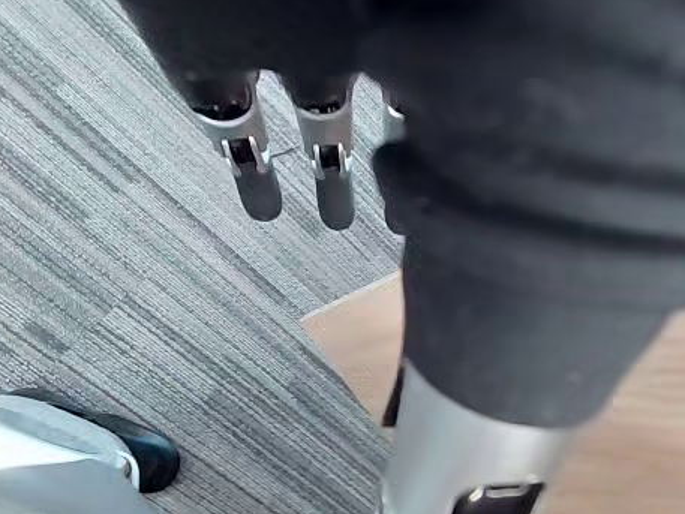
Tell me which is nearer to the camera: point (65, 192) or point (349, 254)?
point (65, 192)

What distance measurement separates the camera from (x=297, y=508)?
597 millimetres

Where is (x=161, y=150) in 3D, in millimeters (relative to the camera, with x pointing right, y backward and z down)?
(-241, -661, -140)

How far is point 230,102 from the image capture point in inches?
4.61

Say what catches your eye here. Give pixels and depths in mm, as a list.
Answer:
- grey carpet (60, 188): 598 mm

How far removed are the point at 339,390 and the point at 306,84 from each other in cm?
59.9

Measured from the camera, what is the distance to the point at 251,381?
621mm

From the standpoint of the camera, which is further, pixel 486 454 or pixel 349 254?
pixel 349 254

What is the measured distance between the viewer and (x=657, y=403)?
255 mm

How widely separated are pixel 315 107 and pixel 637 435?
29.9 centimetres

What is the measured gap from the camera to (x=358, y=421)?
66.7cm

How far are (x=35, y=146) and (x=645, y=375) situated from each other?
677 millimetres

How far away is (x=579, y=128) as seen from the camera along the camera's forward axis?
0.135 ft

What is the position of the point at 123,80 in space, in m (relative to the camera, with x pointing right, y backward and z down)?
(-0.287, -0.667, -0.231)

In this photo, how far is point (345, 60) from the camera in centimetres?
6.7

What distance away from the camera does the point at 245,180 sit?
0.531ft

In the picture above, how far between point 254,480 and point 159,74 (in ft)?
1.869

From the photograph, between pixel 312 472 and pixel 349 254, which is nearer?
pixel 312 472
